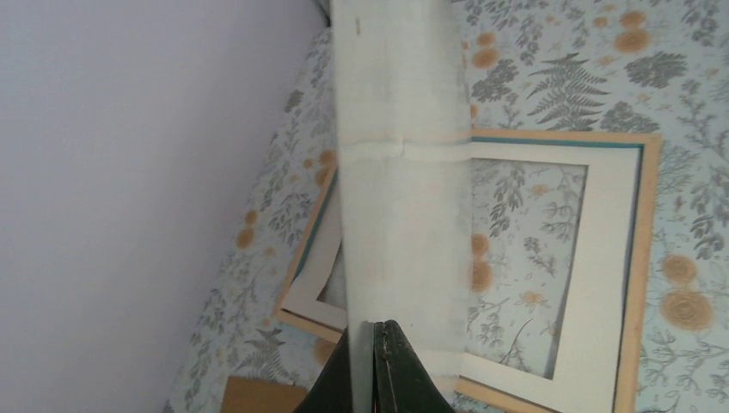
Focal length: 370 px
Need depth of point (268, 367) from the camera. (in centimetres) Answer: Approx. 53.1 cm
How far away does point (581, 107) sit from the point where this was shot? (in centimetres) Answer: Approx. 49.2 cm
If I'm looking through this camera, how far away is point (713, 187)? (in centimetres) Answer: Approx. 39.1 cm
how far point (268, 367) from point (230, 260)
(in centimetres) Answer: Approx. 20.8 cm
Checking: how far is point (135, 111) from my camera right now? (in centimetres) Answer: Approx. 51.0 cm
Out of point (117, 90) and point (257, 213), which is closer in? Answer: Point (117, 90)
